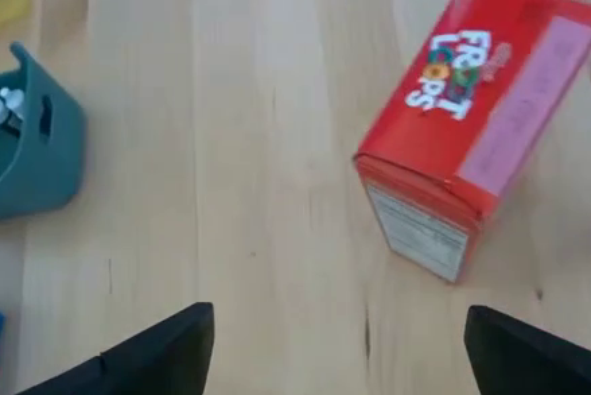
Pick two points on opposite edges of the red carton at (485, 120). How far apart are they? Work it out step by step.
True span ≈ 4.1 cm
Opposite edges: (406, 75), (530, 147)
Span in the image = √((530 − 406)² + (147 − 75)²) = 143 px
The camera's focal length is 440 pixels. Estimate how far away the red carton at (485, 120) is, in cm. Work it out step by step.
Distance = focal length × true span / span in the image = 440 × 4.1 / 143 = 12.6 cm
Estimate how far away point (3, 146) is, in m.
0.34
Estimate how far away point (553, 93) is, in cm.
11.7
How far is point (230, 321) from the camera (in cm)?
25.8
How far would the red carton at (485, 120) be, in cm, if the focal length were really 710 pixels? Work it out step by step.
Distance = focal length × true span / span in the image = 710 × 4.1 / 143 = 20.4 cm
